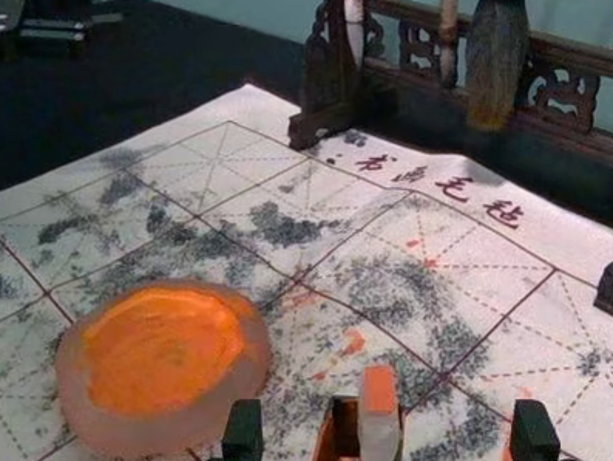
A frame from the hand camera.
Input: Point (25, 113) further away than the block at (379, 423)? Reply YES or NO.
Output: YES.
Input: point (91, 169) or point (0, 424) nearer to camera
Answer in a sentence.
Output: Comparing point (91, 169) and point (0, 424), the smaller distance from the camera belongs to point (0, 424).
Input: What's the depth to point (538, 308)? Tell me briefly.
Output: Point (538, 308) sits 0.291 m from the camera.
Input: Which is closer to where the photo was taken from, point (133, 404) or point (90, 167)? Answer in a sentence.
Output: The nearer to the camera, of point (133, 404) and point (90, 167), is point (133, 404).
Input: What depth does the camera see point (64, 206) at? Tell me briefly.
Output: The depth at point (64, 206) is 0.426 m.
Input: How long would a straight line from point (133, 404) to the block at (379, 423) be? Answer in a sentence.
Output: Point (133, 404) and the block at (379, 423) sit about 0.130 m from each other.
